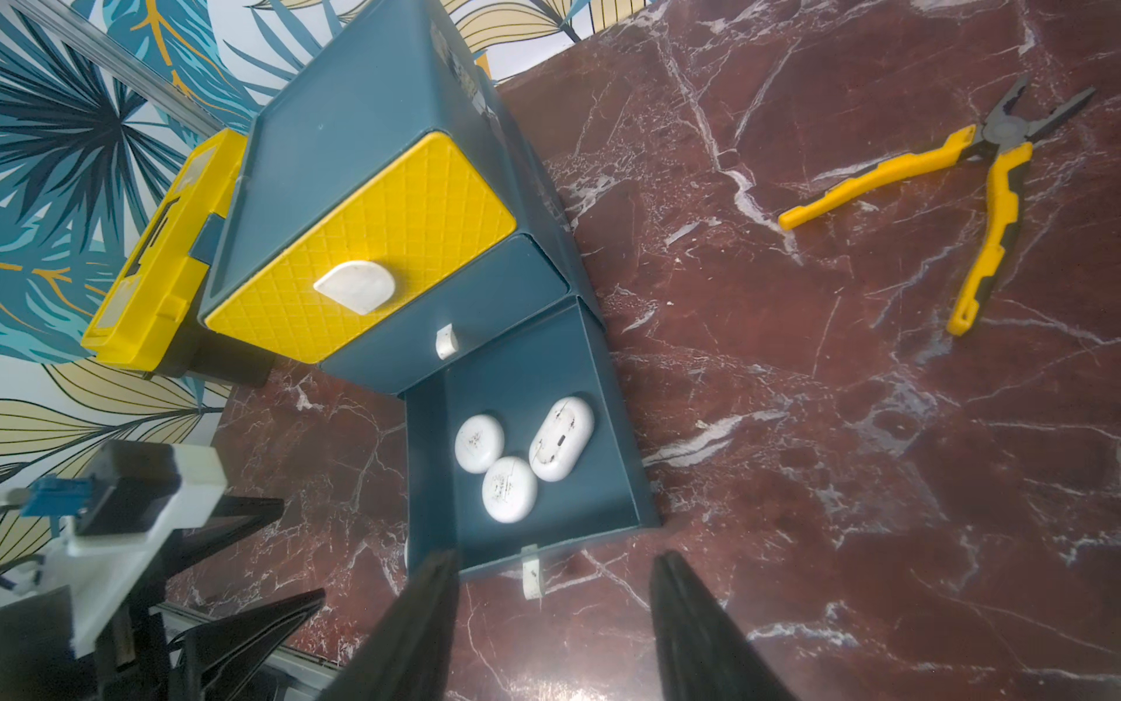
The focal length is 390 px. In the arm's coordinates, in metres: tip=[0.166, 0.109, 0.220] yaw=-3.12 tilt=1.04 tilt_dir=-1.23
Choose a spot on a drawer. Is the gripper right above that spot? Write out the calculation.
Drawer: pixel (508, 283)
Where the gripper would land: (704, 571)
Offset right in the picture ≈ -0.080 m
Offset up in the picture ≈ 0.162 m
Picture right, in the arm's axes = (cos(yaw), sin(yaw)) = (cos(-3.12), sin(-3.12)) = (-1.000, -0.022)
Picture up, in the arm's axes = (-sin(yaw), cos(yaw)) = (0.022, -1.000)
Move = offset right × picture right + offset up × picture up = -0.080 × (-1.000, -0.022) + 0.162 × (0.022, -1.000) = (0.084, -0.160) m
New position = tip + move = (0.166, 0.109) + (0.084, -0.160) = (0.250, -0.051) m
Length of the move = √(0.084² + (-0.160)²) = 0.181 m
Lined up (within 0.02 m)? 0.181 ≥ 0.02, so no
